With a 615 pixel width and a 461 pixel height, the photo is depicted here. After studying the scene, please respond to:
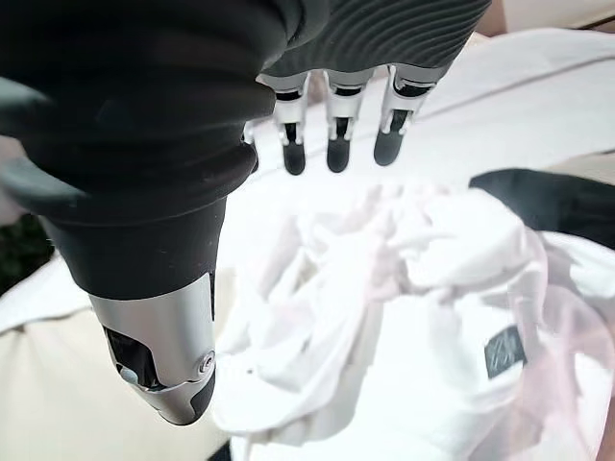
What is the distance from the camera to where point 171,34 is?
4.3cm

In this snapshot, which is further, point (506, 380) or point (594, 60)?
point (594, 60)

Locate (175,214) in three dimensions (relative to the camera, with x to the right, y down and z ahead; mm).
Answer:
(-23, -6, 59)

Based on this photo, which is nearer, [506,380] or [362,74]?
[362,74]

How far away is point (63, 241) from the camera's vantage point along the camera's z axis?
0.060 metres

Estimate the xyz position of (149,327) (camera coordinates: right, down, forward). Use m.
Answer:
(-0.034, 0.020, 0.073)

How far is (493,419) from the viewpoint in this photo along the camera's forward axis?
6.71 inches

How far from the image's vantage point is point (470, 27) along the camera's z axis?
8.7 centimetres

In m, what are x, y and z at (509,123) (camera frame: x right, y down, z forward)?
(0.365, -0.205, 0.513)

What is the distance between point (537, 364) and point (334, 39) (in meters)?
0.221

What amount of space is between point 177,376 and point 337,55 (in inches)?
4.06

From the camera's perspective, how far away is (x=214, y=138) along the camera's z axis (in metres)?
0.057

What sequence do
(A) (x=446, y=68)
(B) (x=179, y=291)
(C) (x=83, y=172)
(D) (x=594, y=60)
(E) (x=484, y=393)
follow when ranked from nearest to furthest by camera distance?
(C) (x=83, y=172)
(B) (x=179, y=291)
(A) (x=446, y=68)
(E) (x=484, y=393)
(D) (x=594, y=60)

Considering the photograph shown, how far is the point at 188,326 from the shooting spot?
0.252ft

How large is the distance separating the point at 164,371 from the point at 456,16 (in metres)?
0.121

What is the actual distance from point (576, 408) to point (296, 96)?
0.246 m

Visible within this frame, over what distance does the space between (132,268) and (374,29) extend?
8.6 cm

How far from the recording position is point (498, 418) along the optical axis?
0.173m

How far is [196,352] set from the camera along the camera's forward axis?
8.2cm

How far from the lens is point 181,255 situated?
0.067 meters

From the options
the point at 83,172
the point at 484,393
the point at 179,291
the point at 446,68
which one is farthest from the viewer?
the point at 484,393

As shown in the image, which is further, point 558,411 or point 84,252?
point 558,411

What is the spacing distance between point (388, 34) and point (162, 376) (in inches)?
4.36
